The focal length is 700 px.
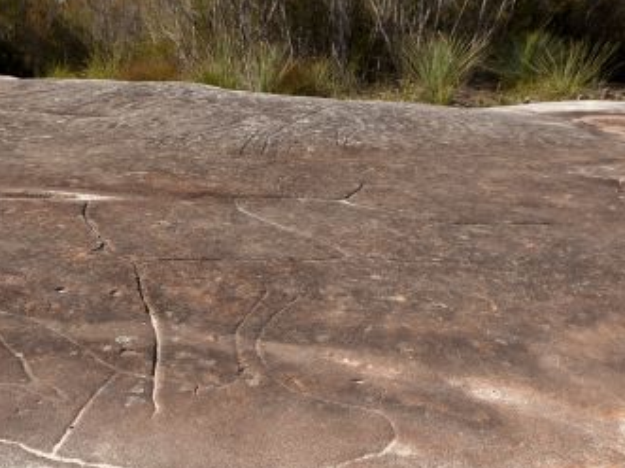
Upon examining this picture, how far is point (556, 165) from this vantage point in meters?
4.20

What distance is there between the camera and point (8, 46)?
11.6 m

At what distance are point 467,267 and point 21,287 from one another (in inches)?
62.1

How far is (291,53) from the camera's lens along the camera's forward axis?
9.05m

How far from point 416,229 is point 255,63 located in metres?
5.42

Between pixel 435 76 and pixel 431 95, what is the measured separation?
0.27 metres

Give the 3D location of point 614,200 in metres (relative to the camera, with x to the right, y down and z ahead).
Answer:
(1.40, -0.16, 3.58)

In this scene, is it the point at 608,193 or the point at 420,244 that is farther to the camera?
the point at 608,193

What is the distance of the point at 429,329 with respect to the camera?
2182mm

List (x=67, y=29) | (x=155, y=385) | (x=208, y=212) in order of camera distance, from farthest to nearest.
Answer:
(x=67, y=29), (x=208, y=212), (x=155, y=385)

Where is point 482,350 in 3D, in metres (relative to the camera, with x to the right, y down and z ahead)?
(0.47, 0.33, 2.10)

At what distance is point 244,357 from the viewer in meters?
1.93

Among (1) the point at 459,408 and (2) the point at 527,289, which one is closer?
(1) the point at 459,408

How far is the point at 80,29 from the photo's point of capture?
1242 cm

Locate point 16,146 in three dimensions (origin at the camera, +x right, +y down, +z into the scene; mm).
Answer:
(-1701, -506, 3795)

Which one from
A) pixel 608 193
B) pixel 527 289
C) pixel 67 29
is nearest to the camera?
pixel 527 289

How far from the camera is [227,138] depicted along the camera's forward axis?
13.8 ft

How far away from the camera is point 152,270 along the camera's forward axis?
2.38m

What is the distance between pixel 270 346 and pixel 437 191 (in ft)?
5.83

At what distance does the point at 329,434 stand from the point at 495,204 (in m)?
2.01

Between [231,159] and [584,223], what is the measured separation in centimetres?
178

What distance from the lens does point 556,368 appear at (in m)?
2.05

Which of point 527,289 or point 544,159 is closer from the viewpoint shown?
point 527,289
